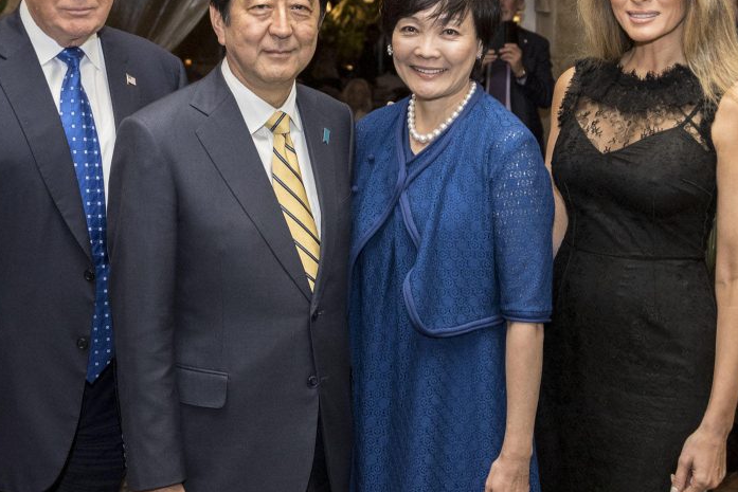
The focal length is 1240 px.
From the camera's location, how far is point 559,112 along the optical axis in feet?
8.85

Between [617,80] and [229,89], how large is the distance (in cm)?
84

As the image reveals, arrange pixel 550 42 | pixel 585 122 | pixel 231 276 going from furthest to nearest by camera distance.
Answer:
pixel 550 42 → pixel 585 122 → pixel 231 276

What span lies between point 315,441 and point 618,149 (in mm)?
842

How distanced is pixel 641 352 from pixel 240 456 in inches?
33.4

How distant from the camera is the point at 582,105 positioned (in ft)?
8.67

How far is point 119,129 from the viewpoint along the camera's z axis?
221 centimetres

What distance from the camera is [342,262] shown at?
92.8 inches

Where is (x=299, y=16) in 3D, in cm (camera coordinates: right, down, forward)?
(-13, -42, 225)

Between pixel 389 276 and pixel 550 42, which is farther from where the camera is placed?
pixel 550 42

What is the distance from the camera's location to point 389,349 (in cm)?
244

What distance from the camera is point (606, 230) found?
255cm

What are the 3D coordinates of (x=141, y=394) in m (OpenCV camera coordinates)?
(-0.40, 0.26, 2.18)

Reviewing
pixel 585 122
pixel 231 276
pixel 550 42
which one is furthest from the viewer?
pixel 550 42

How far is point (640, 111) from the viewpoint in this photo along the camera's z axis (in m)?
2.52

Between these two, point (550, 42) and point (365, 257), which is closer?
point (365, 257)

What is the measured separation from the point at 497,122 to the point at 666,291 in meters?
0.51

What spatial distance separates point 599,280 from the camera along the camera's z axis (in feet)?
8.39

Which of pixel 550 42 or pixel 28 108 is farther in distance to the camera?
pixel 550 42

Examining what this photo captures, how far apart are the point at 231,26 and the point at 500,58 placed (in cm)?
366

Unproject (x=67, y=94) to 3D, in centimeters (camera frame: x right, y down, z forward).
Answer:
(-61, -31, 247)

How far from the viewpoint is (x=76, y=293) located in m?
2.41

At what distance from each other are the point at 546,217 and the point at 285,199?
49 centimetres
